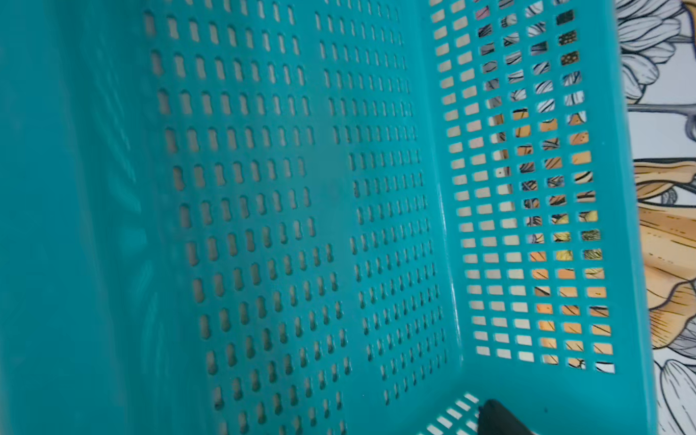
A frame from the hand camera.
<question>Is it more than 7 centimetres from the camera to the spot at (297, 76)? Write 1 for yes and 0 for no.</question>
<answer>1</answer>
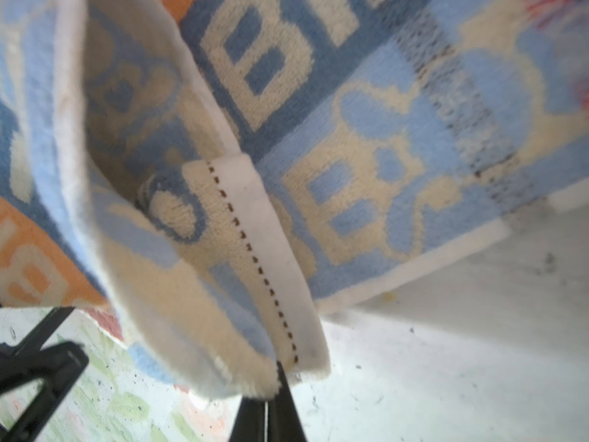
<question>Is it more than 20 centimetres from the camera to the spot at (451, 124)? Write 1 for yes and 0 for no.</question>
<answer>0</answer>
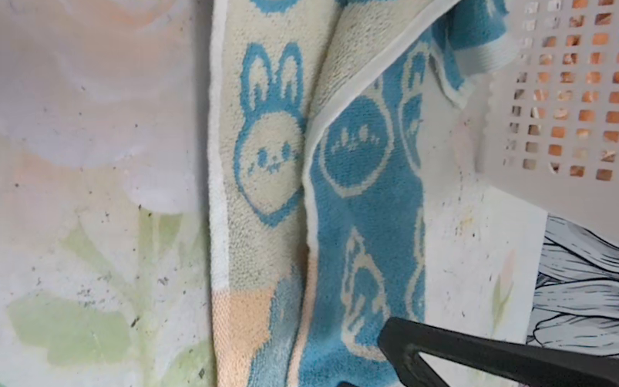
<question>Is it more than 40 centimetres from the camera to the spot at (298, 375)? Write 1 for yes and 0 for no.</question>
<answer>0</answer>
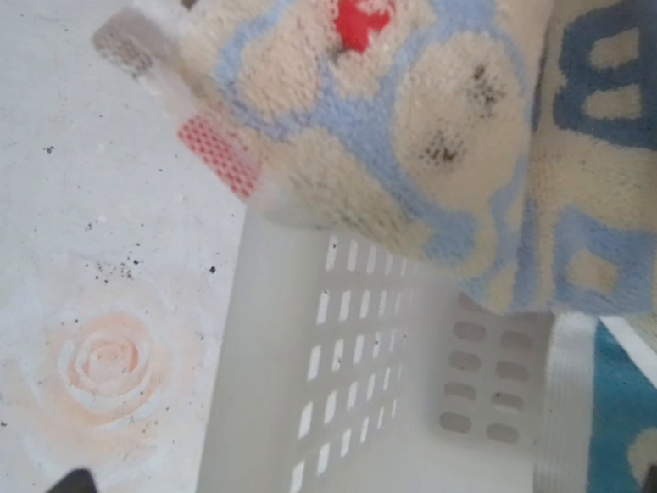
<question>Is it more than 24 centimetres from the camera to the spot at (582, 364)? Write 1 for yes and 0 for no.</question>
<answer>0</answer>
